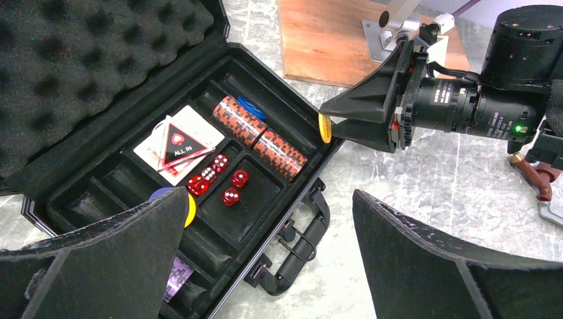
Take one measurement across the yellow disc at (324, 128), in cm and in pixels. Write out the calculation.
True size ≈ 3.4 cm
Endpoints: (324, 115), (324, 142)
Size in pixels = 142 - 115 = 27 px
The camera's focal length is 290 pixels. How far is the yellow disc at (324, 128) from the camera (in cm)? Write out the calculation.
Distance = focal length · true size / size in pixels = 290 · 3.4 / 27 = 36.5 cm
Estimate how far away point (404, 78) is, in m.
0.311
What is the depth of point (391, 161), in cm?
48.3
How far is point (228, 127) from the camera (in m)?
0.379
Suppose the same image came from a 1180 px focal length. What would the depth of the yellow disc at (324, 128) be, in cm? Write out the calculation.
Distance = focal length · true size / size in pixels = 1180 · 3.4 / 27 = 148.6 cm
